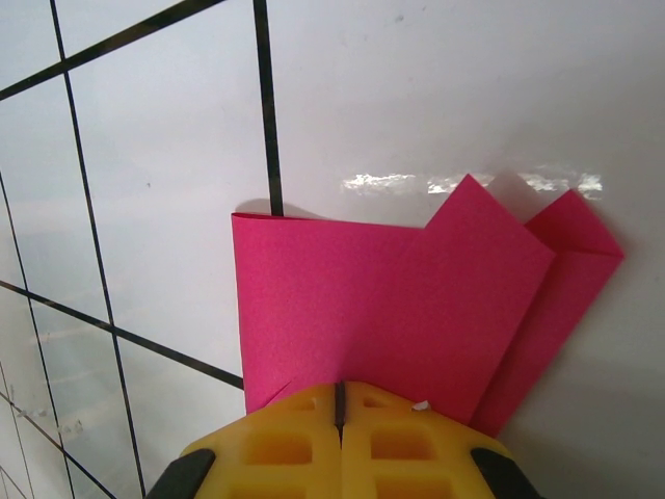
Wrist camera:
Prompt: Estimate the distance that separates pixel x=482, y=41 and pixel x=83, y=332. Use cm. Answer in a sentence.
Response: Pixel x=83, y=332 lies at a distance from pixel x=482, y=41 of about 19.7 cm.

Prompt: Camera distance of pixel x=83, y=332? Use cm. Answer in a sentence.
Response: The estimated depth of pixel x=83, y=332 from the camera is 18.7 cm.

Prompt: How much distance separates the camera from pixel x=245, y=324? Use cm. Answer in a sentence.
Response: Pixel x=245, y=324 sits 10.7 cm from the camera.

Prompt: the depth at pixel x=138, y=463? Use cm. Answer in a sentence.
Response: Looking through the camera, pixel x=138, y=463 is about 17.9 cm away.

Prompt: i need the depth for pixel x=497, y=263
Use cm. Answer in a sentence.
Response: Relative to the camera, pixel x=497, y=263 sits at a depth of 6.4 cm.

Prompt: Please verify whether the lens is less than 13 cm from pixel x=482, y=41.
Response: yes

